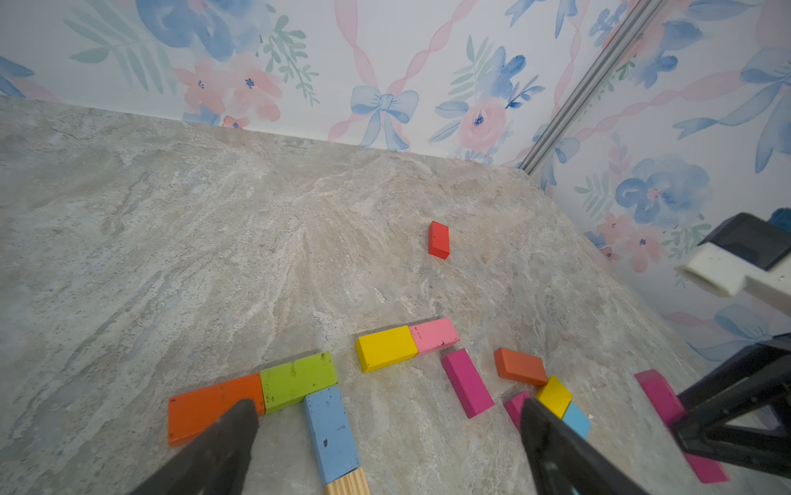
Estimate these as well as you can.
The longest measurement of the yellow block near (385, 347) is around 59 mm.
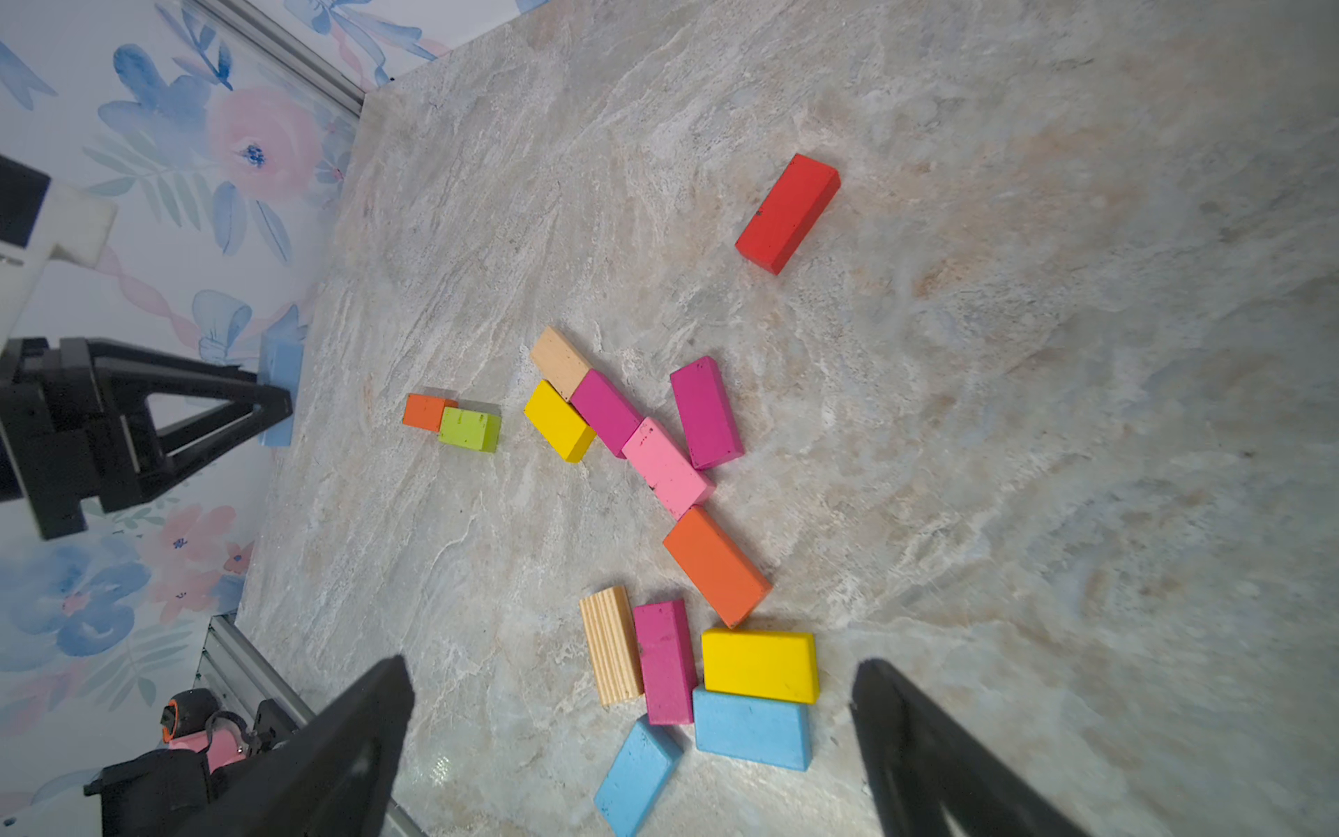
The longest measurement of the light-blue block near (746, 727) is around 60 mm.
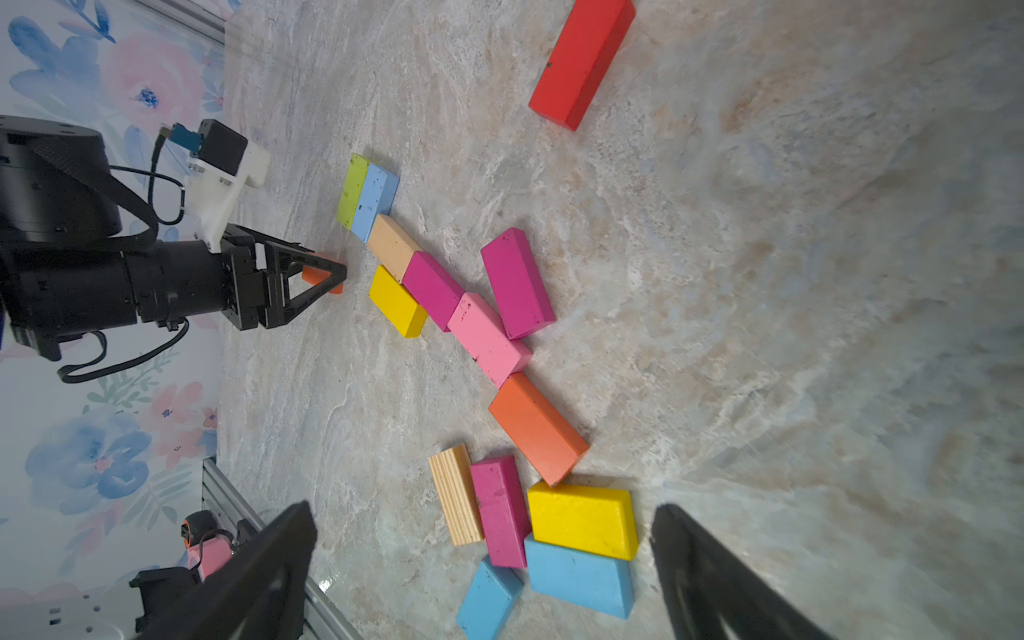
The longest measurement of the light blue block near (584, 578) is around 60 mm.
